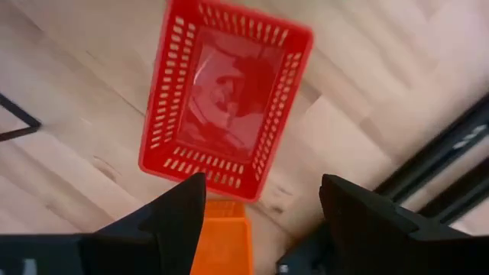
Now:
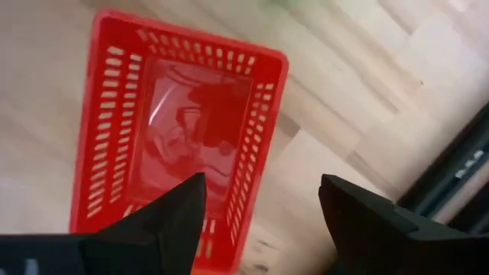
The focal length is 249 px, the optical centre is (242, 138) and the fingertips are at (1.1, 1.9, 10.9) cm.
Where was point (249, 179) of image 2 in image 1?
[272, 137]
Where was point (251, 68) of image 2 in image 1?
[283, 40]
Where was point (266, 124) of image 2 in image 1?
[290, 89]
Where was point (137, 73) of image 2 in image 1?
[191, 40]
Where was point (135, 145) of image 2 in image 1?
[185, 98]
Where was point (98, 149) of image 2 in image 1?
[162, 97]
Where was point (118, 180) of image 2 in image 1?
[170, 125]
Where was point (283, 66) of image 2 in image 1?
[310, 39]
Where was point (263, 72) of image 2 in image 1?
[293, 44]
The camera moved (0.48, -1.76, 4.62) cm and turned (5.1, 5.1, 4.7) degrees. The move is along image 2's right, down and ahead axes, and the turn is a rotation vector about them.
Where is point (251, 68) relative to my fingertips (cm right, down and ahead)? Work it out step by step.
In image 1: (283, 40)
Lens distortion: small
Corrected for the turn = (283, 40) rotated by (-5.1, -5.1, -4.7) degrees = (253, 64)
Shift in y = 64 - 68 = -4 px, too small to triangulate
Estimated depth: about 17.8 cm
Right of the camera = (x - centre x) * depth / focal length = (251 - 242) * 17.8 / 249 = 0.6 cm
Down from the camera = (y - centre y) * depth / focal length = (68 - 138) * 17.8 / 249 = -5.0 cm
Offset = (right, down, depth) - fingertips = (0.6, -5.0, 17.8) - (1.1, 1.9, 10.9) = (-0.5, -6.9, 6.9) cm
If I closed now, would that point be between the fingertips? no
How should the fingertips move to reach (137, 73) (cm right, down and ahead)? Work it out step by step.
In image 1: (191, 40)
Lens distortion: small
Corrected for the turn = (191, 40) rotated by (-5.1, -5.1, -4.7) degrees = (162, 68)
Shift in x = 162 - 137 = 25 px
Pixels from centre = 162 - 242 = -80 px
Depth = (focal length * move right - pixels from centre * move ahead) / shift = (249 * 0.48 - (-80) * 4.62) / 25 = (119.52 - (-369.6)) / 25 = 489.12 / 25 = 19.6 cm
Right of the camera = (x - centre x) * depth / focal length = (137 - 242) * 19.6 / 249 = -8.3 cm
Down from the camera = (y - centre y) * depth / focal length = (73 - 138) * 19.6 / 249 = -5.1 cm
Offset = (right, down, depth) - fingertips = (-8.3, -5.1, 19.6) - (1.1, 1.9, 10.9) = (-9.4, -7.0, 8.7) cm
If I closed now, would that point be between the fingertips? no
